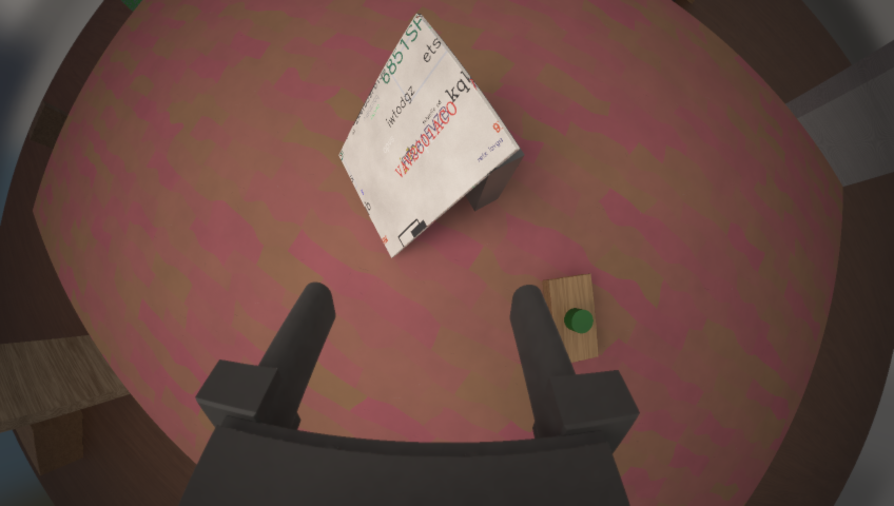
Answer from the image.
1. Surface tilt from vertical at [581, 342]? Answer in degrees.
90 deg
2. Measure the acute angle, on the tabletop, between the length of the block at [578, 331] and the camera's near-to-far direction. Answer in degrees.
6 deg
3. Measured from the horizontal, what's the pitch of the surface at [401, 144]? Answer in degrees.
53 deg
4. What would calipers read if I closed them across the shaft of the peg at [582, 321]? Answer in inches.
1.0 inches
